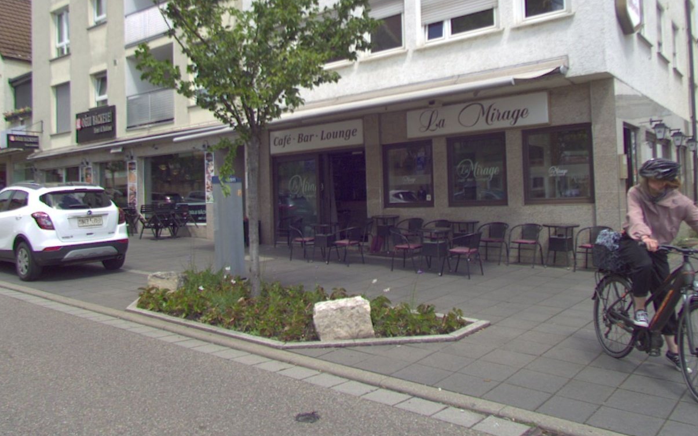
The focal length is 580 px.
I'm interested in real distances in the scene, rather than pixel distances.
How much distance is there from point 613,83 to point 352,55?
16.0 feet

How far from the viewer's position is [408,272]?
960 centimetres

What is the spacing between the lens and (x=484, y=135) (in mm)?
11313

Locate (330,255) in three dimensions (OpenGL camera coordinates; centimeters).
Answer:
(-38, -73, -1177)

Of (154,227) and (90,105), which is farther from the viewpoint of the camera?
(90,105)

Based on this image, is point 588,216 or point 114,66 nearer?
point 588,216

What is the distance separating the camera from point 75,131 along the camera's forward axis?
65.7 feet

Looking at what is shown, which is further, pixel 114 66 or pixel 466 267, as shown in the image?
pixel 114 66

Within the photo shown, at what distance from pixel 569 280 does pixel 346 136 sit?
6.12 m

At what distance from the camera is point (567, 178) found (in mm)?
12226

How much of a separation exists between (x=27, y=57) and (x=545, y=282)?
2399cm

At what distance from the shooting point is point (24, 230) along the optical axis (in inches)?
371

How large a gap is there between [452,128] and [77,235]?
7235mm

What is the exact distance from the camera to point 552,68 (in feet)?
31.7

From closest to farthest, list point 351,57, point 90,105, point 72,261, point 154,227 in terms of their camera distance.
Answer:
point 351,57 → point 72,261 → point 154,227 → point 90,105

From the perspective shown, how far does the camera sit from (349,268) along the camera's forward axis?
10083 millimetres

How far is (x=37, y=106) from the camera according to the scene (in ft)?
70.8

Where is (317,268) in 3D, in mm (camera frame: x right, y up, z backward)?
(-569, -863, -10224)

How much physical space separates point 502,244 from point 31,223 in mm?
8374

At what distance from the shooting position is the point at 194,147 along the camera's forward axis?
53.9 feet

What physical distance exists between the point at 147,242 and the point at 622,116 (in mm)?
11190

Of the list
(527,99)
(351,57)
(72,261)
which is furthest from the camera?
(527,99)

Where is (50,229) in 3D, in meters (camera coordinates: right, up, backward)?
(-4.93, -0.18, -9.36)
